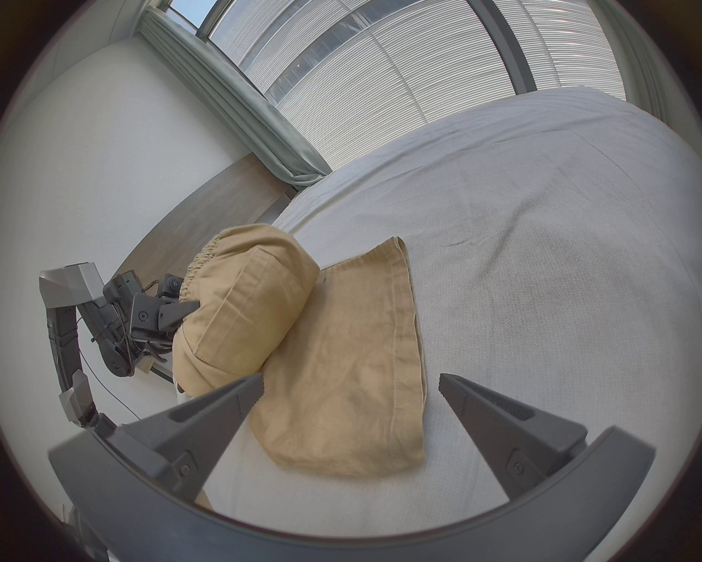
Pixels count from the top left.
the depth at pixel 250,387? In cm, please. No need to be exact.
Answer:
Approximately 7cm.
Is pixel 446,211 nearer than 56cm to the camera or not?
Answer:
yes
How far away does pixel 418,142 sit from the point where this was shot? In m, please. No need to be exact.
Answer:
Its depth is about 0.56m.
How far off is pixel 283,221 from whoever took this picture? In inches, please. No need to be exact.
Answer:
Somewhere near 37in.
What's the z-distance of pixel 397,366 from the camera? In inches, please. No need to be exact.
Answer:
About 6in.
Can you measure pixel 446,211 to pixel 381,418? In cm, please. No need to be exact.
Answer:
Around 26cm.
